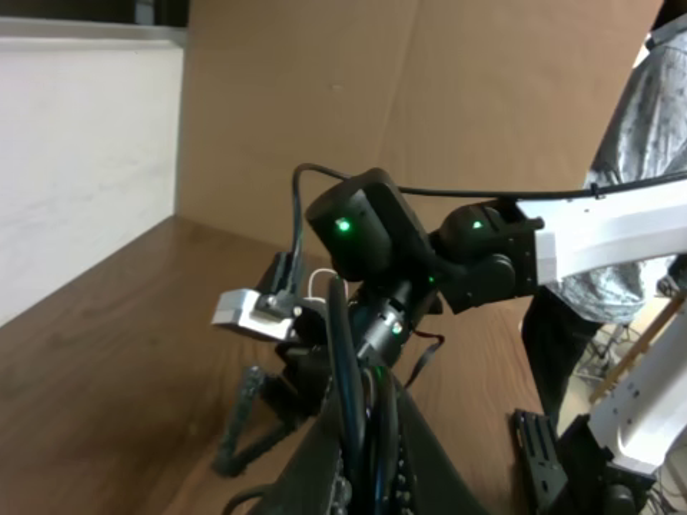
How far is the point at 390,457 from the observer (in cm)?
7.8

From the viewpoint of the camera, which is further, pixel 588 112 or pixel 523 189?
pixel 523 189

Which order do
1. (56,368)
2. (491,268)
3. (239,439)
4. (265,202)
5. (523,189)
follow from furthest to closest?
(265,202), (523,189), (56,368), (239,439), (491,268)

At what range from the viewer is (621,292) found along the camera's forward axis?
978mm

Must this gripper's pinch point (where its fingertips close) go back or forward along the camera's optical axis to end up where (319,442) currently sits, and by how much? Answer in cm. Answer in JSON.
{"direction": "back", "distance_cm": 2.2}

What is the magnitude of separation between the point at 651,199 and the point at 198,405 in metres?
0.549

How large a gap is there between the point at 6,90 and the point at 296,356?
49.6 cm

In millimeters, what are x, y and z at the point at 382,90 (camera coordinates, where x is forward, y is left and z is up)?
(872, -75, 314)

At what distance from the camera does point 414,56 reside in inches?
32.98

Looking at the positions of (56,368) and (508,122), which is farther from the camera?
(508,122)

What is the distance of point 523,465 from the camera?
62.5cm

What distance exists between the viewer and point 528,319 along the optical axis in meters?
1.197

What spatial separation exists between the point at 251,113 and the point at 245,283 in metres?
0.339

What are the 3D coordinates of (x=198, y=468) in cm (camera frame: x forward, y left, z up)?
(52.7, 16.2, -23.6)

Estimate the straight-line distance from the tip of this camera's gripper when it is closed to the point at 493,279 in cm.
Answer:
24.4

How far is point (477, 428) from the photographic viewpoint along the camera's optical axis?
2.219 feet

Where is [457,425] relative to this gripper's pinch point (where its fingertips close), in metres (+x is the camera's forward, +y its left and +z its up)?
(0.579, -0.163, -0.213)

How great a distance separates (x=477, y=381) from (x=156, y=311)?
540mm

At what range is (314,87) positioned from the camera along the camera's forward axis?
891 mm

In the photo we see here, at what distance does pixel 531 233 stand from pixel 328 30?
68.0cm

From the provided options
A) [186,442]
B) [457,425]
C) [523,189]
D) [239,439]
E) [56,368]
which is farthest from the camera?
[523,189]

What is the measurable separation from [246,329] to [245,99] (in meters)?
0.740

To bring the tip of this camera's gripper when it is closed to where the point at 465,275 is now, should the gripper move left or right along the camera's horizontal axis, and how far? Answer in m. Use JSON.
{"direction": "right", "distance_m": 0.081}

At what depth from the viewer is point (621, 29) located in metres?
0.755

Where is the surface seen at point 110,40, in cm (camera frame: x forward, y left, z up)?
(70.5, 34.4, 32.2)

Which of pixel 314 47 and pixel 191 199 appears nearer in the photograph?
pixel 314 47

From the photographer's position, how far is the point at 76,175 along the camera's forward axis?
71.2 centimetres
